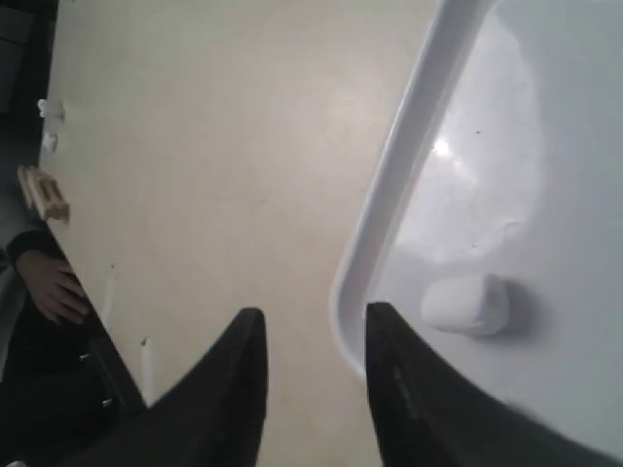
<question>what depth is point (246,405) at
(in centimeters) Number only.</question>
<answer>9.2</answer>
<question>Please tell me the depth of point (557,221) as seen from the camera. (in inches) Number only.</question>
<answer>6.5</answer>
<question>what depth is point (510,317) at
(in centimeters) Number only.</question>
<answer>17.6</answer>
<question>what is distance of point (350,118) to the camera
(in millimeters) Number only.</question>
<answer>246</answer>
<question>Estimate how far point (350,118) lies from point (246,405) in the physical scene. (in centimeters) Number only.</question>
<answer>17.9</answer>
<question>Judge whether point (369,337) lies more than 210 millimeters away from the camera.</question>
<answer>nope</answer>
